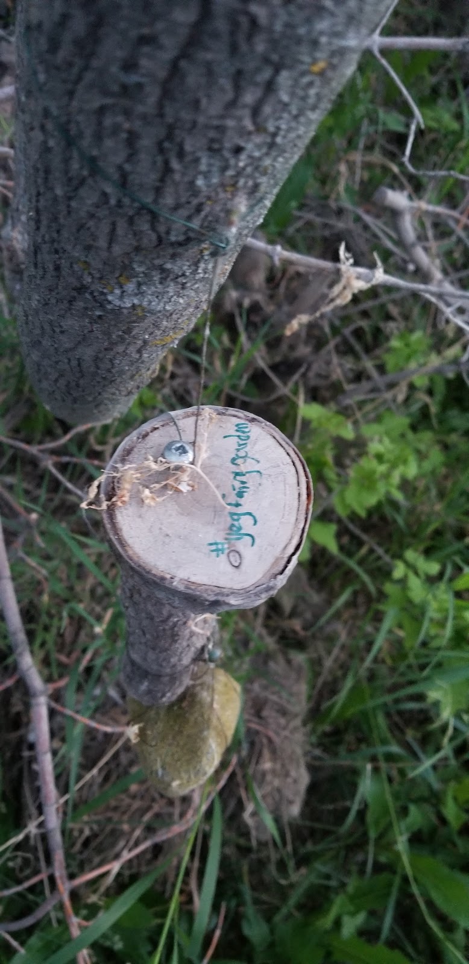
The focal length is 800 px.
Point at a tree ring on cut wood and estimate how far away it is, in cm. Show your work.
Location: (210, 508)
Edge pixels: (106, 473), (303, 537)
Size in pixels = √((303 − 106)² + (537 − 473)²) = 207 px
True size ≈ 7.5 cm
Distance from the camera = focal length × true size / size in pixels = 800 × 7.5 / 207 = 29.0 cm
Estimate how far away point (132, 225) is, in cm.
24.1
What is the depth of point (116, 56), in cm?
20.4
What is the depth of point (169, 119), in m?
0.210
